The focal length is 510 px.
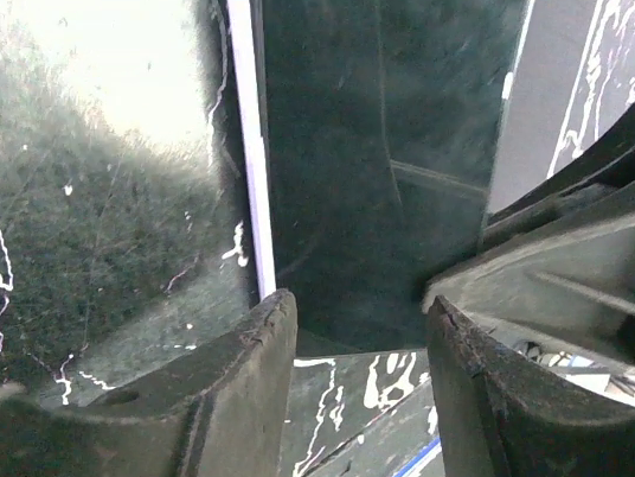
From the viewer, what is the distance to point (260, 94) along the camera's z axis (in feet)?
0.488

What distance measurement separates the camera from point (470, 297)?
0.169m

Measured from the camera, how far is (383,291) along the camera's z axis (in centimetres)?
17.8

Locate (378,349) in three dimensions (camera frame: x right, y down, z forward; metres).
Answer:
(0.023, 0.042, 0.191)

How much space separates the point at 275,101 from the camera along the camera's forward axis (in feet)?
0.489

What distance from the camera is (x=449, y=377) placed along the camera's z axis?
4.16 inches

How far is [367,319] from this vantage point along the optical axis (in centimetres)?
18.4

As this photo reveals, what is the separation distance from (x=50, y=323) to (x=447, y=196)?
4.59 inches

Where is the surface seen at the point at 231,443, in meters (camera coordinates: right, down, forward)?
(-0.013, 0.033, 0.083)

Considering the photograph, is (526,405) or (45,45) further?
(45,45)

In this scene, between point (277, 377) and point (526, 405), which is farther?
point (277, 377)

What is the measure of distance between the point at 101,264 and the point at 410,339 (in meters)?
0.108

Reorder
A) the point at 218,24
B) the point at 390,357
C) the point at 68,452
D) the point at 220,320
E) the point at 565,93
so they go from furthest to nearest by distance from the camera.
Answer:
the point at 565,93 > the point at 390,357 > the point at 220,320 > the point at 218,24 > the point at 68,452

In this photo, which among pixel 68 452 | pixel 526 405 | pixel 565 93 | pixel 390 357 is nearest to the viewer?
pixel 68 452

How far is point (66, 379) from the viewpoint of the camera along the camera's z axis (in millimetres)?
145

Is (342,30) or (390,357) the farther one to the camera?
(390,357)

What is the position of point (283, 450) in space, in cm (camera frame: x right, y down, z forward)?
(-1.4, 9.2, 22.4)

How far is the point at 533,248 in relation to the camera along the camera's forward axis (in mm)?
158

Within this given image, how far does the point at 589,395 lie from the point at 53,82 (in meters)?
0.122

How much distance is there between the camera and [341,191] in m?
0.162

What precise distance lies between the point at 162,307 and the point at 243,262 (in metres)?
0.029

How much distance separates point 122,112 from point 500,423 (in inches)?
4.31
